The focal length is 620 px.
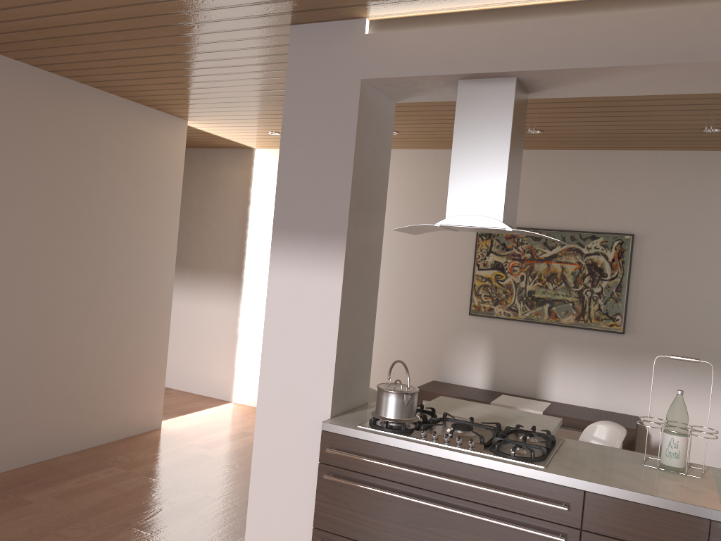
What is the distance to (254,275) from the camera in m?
6.56

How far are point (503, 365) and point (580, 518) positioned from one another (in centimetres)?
317

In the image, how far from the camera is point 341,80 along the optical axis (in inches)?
111

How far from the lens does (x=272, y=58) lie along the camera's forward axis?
11.4ft

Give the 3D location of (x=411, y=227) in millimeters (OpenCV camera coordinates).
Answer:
(225, -191, 2752)

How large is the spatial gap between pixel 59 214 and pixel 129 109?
3.39 ft

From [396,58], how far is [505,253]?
119 inches

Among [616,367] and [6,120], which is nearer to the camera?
[6,120]

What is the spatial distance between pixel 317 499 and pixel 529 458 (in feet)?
3.09

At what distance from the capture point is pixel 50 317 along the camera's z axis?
439 centimetres

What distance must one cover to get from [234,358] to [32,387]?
98.9 inches

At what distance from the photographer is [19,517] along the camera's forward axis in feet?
11.6

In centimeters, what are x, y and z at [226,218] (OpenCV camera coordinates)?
(-145, -57, 674)

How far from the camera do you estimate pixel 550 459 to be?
247cm

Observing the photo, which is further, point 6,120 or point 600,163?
point 600,163

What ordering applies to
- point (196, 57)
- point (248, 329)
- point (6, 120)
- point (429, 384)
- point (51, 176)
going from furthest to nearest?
point (248, 329)
point (429, 384)
point (51, 176)
point (6, 120)
point (196, 57)

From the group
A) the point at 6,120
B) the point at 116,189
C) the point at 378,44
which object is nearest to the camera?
the point at 378,44

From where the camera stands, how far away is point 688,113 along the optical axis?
3.80 metres

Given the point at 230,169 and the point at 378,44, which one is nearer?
the point at 378,44

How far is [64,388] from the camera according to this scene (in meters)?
4.55

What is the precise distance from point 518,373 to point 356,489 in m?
3.02

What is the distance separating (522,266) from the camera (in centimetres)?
534

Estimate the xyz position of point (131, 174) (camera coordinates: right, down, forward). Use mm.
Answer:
(-1809, -759, 4929)
